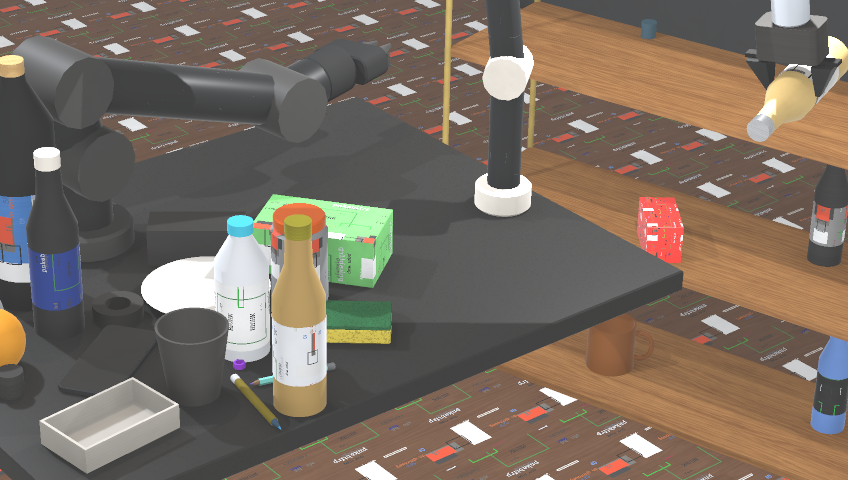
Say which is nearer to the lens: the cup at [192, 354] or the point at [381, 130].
It looks like the cup at [192, 354] is nearer.
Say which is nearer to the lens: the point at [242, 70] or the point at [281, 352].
It looks like the point at [281, 352] is nearer.
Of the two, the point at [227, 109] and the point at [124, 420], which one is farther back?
Farther: the point at [227, 109]
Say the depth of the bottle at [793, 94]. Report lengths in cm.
250 cm or so.
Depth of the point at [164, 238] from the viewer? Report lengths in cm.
Close to 251 cm.
